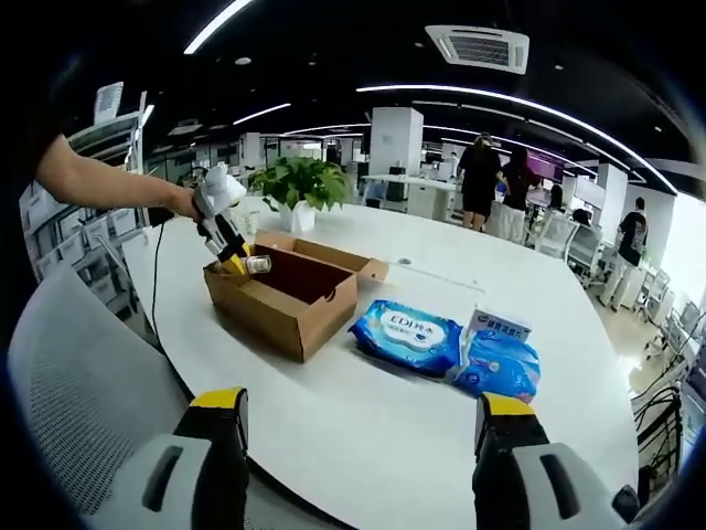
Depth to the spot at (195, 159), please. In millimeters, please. The spot at (195, 159) has a depth from the camera of 4441 millimeters.
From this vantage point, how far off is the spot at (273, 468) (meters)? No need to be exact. Seen from the camera, the spot at (273, 468) lies at a depth of 0.19 meters.
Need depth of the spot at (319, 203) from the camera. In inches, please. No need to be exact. From the viewpoint of this photo, the spot at (319, 203) is 31 inches away.
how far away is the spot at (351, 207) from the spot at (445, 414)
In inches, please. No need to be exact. Taking depth into account, the spot at (445, 414) and the spot at (351, 207) are 48 inches apart.
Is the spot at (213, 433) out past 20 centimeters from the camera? no
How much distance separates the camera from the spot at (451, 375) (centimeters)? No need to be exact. The camera sees the spot at (451, 375) at a depth of 31 centimeters.
